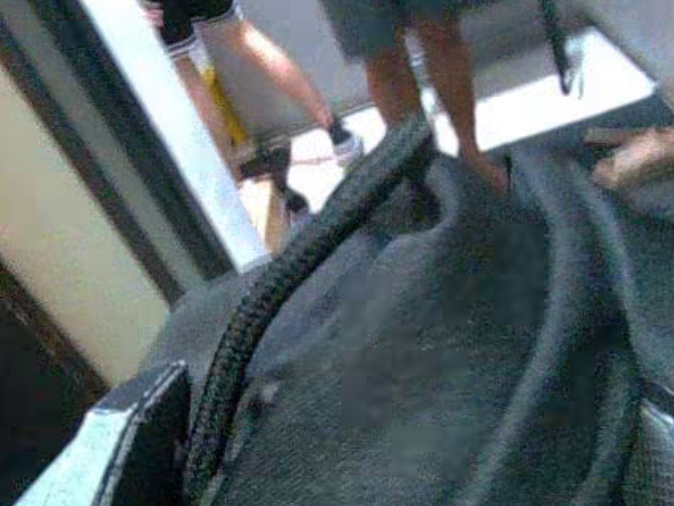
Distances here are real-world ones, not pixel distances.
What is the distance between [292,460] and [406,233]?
0.126 ft

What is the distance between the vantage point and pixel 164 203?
100.5 cm

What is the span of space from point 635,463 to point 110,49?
100.6 centimetres

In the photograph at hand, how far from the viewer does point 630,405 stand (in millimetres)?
87

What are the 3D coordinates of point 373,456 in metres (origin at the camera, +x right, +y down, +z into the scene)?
(0.005, 0.025, 0.080)

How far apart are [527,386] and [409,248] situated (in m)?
0.025

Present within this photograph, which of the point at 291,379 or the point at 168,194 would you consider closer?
the point at 291,379

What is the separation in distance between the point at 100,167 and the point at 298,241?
0.854 metres

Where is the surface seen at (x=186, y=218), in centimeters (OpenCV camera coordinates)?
(-24.8, -5.7, 105.7)

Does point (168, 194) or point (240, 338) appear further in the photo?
point (168, 194)

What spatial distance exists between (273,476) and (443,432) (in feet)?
0.075

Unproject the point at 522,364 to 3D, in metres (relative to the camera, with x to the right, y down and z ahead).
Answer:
(0.024, 0.015, 0.086)

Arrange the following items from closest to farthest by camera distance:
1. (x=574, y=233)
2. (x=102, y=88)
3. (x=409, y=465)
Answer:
(x=409, y=465)
(x=574, y=233)
(x=102, y=88)

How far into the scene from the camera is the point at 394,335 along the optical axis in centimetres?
8.7

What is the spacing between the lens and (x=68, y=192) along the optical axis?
3.008ft

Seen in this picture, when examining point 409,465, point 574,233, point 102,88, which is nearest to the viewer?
point 409,465

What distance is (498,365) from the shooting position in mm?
86

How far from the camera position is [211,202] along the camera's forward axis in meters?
1.158

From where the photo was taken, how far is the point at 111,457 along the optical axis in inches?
2.99

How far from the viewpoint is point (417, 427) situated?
0.266 ft

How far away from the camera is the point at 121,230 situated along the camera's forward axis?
917mm

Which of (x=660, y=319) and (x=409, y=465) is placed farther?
(x=660, y=319)
